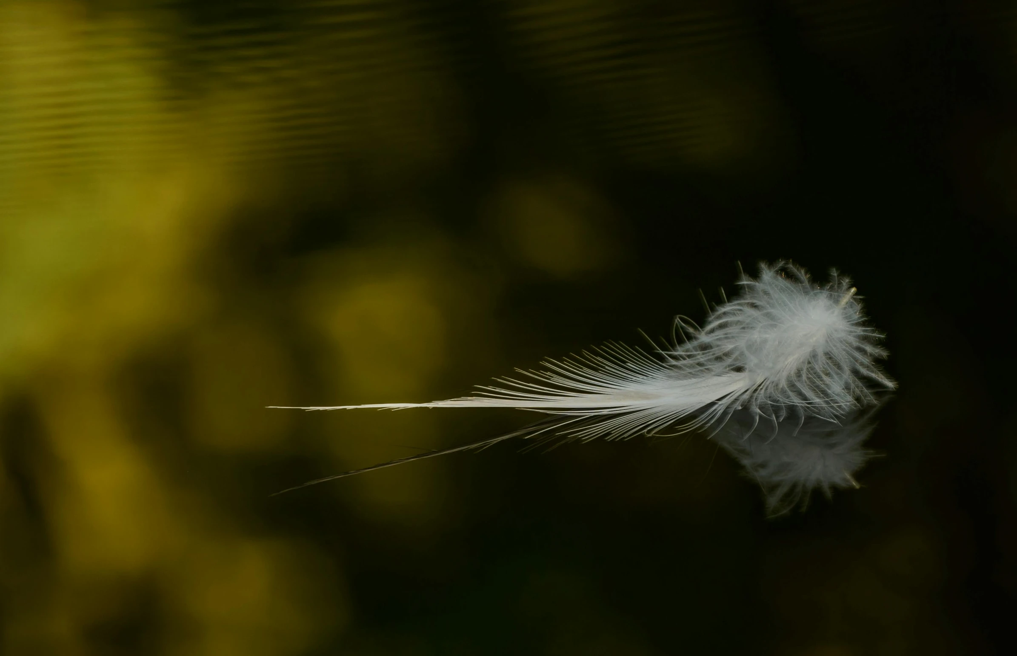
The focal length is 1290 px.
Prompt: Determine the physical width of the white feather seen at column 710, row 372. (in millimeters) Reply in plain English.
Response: In reality, the white feather seen at column 710, row 372 is 19mm wide.

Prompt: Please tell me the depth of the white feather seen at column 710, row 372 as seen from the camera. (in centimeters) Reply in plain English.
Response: The depth of the white feather seen at column 710, row 372 is 13.0cm.

